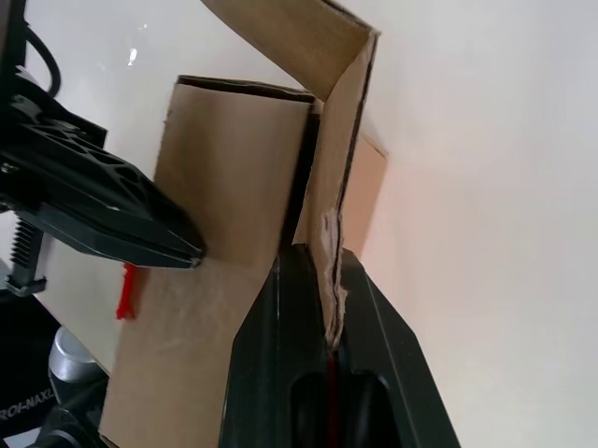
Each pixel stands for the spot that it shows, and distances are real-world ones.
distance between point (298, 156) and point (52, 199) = 7.6 centimetres.
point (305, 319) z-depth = 6.4 centimetres.
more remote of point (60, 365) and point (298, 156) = Point (60, 365).
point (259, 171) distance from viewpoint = 10.9 centimetres.
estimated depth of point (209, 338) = 11.5 centimetres.
